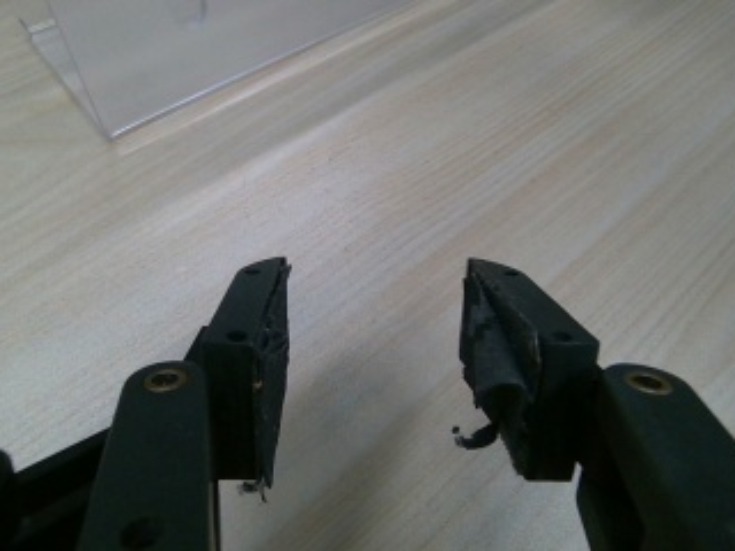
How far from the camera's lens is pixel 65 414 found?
11.4cm

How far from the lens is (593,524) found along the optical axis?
71 millimetres

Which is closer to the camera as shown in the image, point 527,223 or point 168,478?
point 168,478

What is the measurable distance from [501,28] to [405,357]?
150 mm

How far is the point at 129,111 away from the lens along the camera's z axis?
0.15 metres

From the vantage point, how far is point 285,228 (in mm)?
147

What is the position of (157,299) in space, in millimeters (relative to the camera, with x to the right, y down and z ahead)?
(-57, 6, 131)

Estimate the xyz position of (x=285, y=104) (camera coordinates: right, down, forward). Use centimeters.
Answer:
(-2.9, -6.0, 17.2)

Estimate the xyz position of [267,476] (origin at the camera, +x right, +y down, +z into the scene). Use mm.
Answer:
(-16, 31, 77)

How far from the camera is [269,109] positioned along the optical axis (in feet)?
0.56

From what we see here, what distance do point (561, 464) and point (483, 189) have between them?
0.10m

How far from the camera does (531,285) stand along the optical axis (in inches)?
3.56

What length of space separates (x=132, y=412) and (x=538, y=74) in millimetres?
189

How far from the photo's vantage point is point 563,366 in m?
0.07

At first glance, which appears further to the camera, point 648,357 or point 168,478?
point 648,357

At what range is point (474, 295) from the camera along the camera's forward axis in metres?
0.10

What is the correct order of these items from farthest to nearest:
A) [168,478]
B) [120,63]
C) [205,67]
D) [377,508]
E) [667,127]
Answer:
1. [667,127]
2. [205,67]
3. [120,63]
4. [377,508]
5. [168,478]

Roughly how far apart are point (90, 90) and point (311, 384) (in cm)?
10.5

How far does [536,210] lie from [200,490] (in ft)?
0.46

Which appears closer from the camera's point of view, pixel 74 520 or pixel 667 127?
pixel 74 520

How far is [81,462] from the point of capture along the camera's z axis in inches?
2.46

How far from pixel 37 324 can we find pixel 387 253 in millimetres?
96

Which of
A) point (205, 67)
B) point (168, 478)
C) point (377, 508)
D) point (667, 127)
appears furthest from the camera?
point (667, 127)
